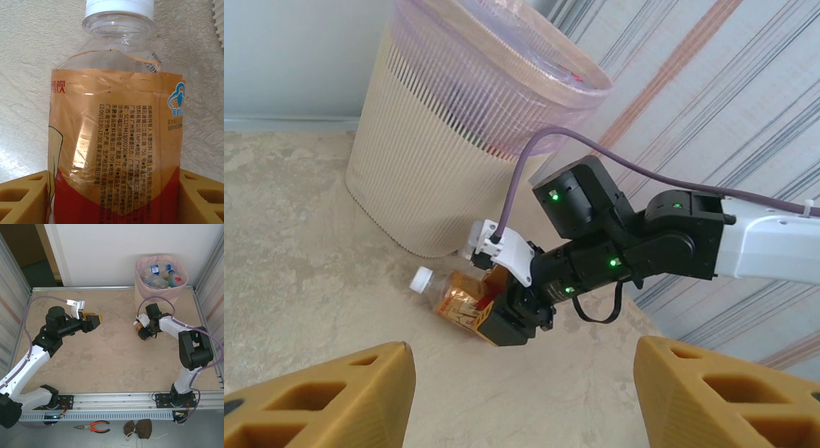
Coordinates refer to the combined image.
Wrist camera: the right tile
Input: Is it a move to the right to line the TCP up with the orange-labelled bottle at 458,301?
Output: nope
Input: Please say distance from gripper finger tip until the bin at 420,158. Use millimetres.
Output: 358
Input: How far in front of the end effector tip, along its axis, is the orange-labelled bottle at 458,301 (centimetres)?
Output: 27
